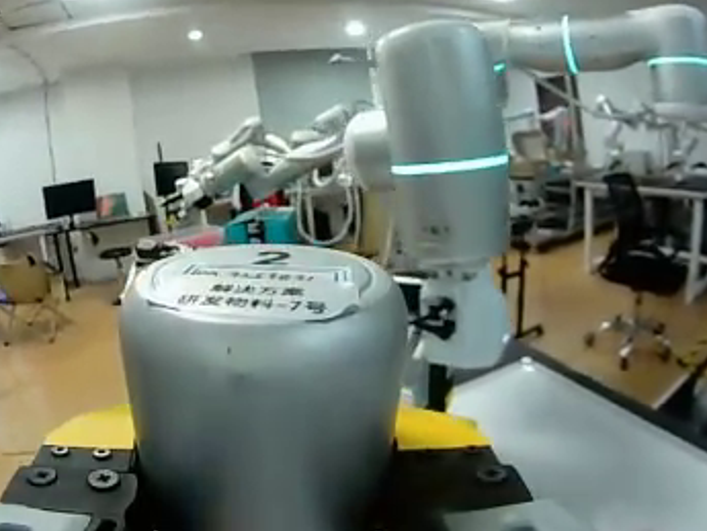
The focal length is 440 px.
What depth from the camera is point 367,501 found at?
0.272 feet

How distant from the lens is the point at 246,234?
1.488 metres

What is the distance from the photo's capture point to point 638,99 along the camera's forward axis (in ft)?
12.235

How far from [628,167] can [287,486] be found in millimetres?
4062

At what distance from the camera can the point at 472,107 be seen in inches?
11.66

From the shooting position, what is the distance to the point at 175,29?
343.2cm

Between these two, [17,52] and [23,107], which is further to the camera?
[23,107]

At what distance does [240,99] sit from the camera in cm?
477.8

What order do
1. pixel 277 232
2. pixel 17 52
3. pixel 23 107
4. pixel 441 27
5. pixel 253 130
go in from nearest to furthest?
pixel 441 27
pixel 277 232
pixel 253 130
pixel 17 52
pixel 23 107

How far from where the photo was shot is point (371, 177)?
47.7 cm

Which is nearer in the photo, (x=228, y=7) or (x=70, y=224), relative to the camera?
(x=228, y=7)

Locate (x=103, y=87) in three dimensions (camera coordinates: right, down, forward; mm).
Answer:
(-2760, -1993, 3977)

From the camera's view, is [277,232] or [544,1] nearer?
[277,232]

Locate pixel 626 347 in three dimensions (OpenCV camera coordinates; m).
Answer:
(1.459, 0.458, 1.945)

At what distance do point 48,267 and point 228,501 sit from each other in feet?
11.712

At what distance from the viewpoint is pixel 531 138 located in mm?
4024

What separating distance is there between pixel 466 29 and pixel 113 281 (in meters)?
4.977

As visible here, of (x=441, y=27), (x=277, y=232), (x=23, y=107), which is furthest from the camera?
(x=23, y=107)

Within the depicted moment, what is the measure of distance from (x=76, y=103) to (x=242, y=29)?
2.074 meters

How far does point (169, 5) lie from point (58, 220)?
2.533m

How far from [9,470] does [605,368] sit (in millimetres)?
2825

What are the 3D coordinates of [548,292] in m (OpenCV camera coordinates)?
(1.458, 0.222, 3.009)

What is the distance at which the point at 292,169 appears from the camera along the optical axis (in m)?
1.504
